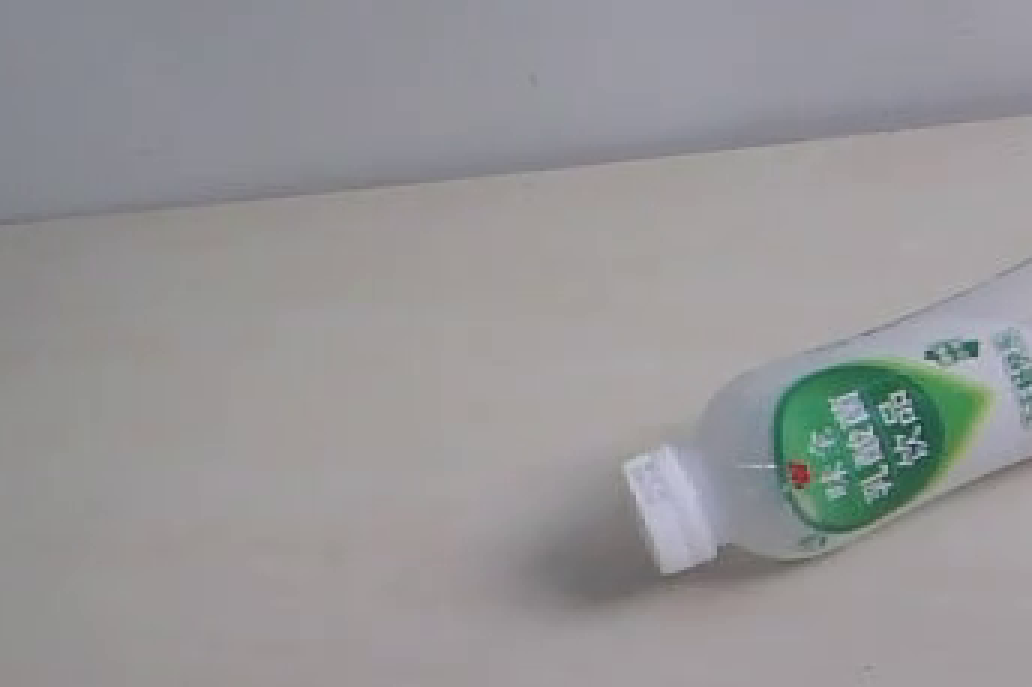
Does the green label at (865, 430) measure more than 10 centimeters in width? Return a boolean. Answer: False
which way should the green label move sideways to be horizontally centered in the image? one word please. Answer: left
